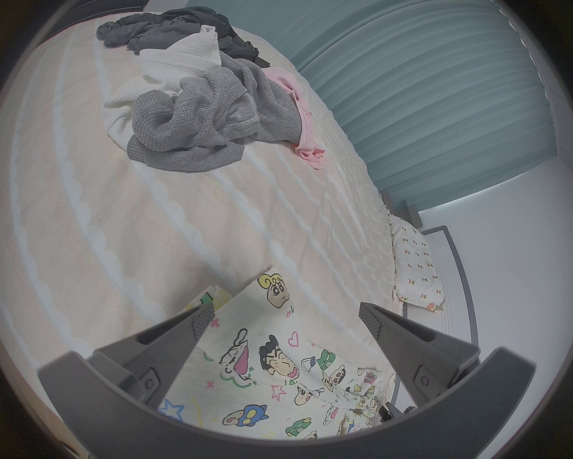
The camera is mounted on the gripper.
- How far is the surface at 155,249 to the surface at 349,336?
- Around 37.8 cm
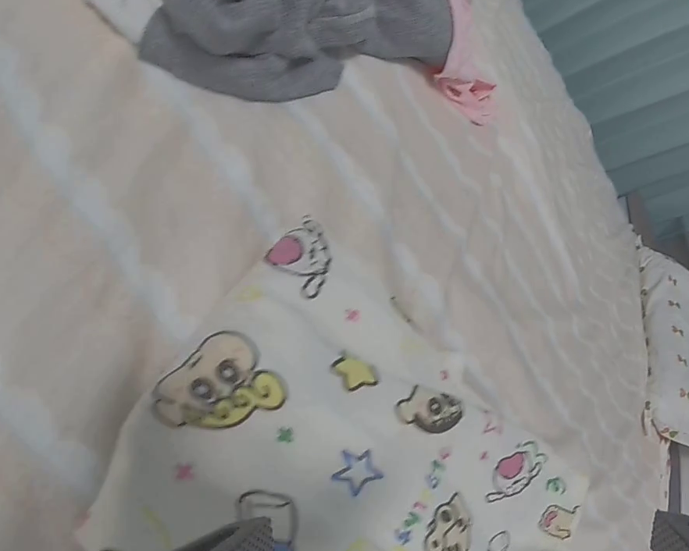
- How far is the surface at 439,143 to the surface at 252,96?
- Around 20.1 cm
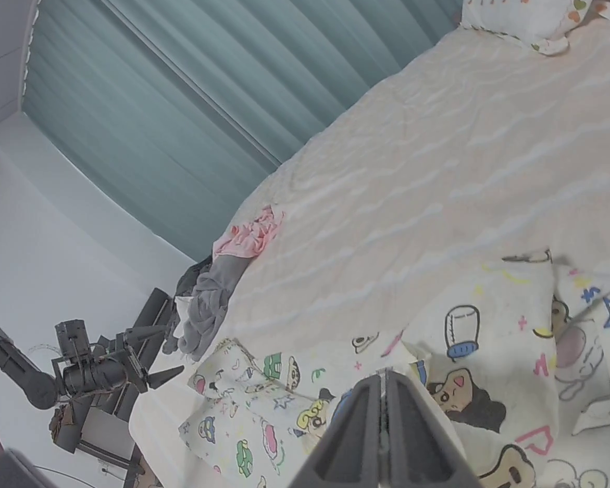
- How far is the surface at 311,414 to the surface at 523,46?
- Around 66.0 cm
